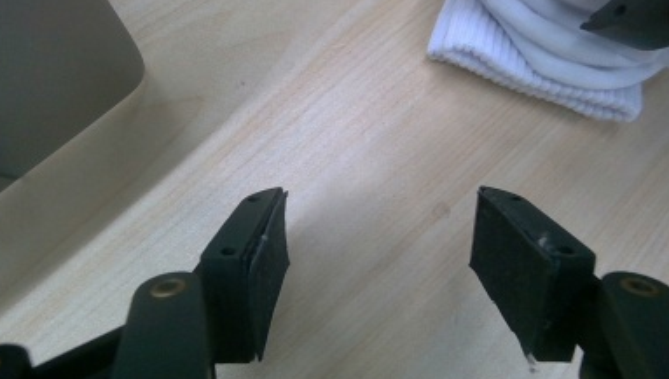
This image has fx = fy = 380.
[request] Where in the image do you see the sock, and how far from the camera (in inches)?
[reply] 540,42, 4.8 inches
